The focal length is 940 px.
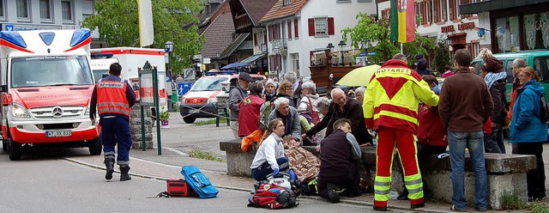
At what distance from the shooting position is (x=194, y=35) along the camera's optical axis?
64938 millimetres

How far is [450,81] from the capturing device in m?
10.4

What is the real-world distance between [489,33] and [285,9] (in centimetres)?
4015

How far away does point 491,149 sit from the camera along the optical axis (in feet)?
40.8

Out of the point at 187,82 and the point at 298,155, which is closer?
the point at 298,155

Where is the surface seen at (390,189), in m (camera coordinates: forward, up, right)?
(11.93, -1.05, 1.47)

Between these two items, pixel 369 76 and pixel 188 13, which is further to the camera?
pixel 188 13

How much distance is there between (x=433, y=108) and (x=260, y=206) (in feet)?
7.86

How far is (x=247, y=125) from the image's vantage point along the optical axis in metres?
15.6

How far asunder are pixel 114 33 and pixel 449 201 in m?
50.9

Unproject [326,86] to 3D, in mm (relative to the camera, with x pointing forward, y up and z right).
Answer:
(41438, 885, 2279)

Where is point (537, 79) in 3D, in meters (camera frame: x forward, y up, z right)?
(11.36, 0.33, 3.16)

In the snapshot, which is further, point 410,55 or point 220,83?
point 410,55

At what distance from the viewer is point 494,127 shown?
41.0ft

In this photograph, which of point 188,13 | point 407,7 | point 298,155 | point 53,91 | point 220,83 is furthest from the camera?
point 188,13

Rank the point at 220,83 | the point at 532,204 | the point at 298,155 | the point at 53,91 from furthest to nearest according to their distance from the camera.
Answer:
the point at 220,83 > the point at 53,91 > the point at 298,155 > the point at 532,204

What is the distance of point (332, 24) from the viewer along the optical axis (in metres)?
74.1

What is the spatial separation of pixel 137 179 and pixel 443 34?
39155mm

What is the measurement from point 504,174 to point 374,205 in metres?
1.51

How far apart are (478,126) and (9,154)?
1299 centimetres

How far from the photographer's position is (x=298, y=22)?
7488 cm

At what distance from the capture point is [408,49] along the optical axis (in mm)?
45875

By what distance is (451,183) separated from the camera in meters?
10.9
